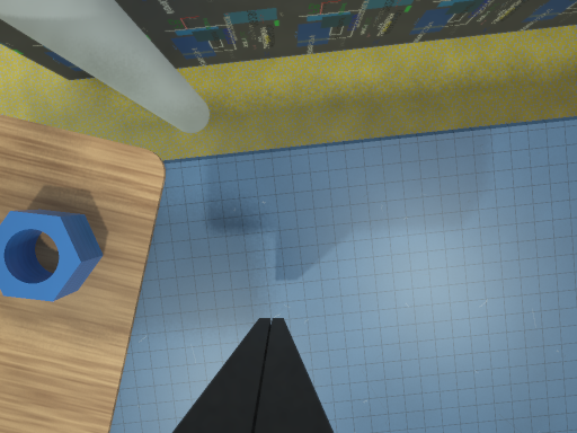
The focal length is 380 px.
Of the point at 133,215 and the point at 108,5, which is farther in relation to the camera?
the point at 108,5

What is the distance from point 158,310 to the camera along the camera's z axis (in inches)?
7.56

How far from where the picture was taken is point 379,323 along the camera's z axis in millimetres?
192

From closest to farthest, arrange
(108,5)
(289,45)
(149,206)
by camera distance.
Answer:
(149,206) < (108,5) < (289,45)

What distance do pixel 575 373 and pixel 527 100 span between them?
0.891 metres

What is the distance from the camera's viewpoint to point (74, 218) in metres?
0.177

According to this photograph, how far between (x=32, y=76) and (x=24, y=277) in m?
0.945

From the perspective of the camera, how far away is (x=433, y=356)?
0.632 ft

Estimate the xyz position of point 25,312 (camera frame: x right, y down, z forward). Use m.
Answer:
(-0.133, 0.049, 0.190)

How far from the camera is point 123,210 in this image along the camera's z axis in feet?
0.612

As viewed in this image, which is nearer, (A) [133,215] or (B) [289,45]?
(A) [133,215]

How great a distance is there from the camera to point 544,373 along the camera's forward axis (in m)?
0.193

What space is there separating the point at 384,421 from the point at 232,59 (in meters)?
0.843

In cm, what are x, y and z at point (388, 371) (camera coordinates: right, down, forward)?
(5.1, 8.0, 19.3)

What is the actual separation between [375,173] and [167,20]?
0.629 m

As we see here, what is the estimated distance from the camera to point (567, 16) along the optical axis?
828 millimetres

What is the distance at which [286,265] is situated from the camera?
19.1 centimetres
